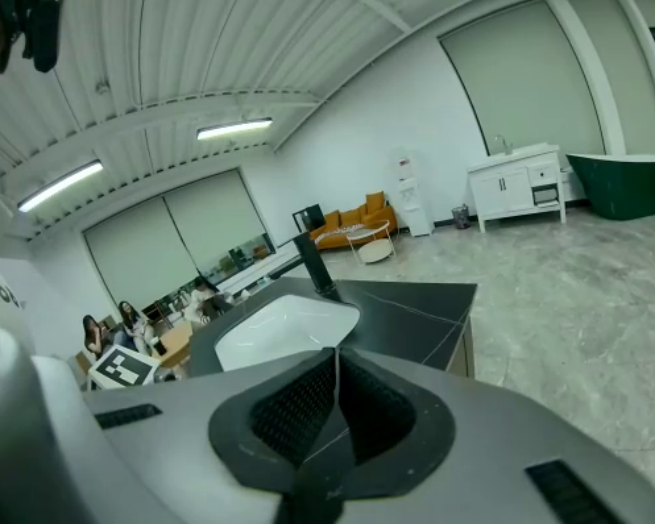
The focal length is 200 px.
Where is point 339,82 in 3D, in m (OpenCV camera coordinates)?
(0.158, -2.819, 2.437)

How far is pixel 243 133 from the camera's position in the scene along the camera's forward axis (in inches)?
128.03

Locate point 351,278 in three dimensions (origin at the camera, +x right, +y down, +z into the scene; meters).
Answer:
(0.303, 0.214, 2.534)

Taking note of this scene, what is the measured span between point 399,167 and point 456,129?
0.93m

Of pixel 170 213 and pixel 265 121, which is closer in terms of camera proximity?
pixel 265 121

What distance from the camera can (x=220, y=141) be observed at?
10.368ft

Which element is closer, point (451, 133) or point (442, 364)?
point (442, 364)

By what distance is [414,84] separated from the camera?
1.97 m

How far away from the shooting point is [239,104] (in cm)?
209.5

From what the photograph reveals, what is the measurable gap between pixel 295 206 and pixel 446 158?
3.49 m

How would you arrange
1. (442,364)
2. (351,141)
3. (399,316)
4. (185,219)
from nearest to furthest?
(442,364) → (399,316) → (351,141) → (185,219)

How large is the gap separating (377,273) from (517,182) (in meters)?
1.86

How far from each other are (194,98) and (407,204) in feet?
10.46

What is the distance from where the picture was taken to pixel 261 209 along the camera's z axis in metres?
4.28

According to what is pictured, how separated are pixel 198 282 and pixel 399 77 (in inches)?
165.82

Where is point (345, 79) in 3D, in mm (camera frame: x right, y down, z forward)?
(253, -2777, 2340)

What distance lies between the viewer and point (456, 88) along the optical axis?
1.68 metres

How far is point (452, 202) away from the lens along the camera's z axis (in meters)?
2.46

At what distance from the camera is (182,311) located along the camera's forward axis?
3145 millimetres

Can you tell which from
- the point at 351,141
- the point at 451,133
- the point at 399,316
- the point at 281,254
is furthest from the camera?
the point at 281,254

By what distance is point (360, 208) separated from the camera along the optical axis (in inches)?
138.98

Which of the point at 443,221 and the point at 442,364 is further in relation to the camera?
the point at 443,221

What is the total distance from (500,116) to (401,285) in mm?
2869
